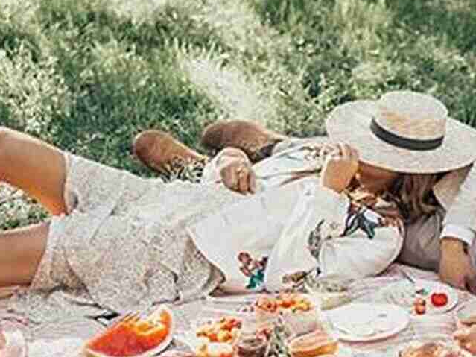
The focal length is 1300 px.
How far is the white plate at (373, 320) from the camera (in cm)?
421.9
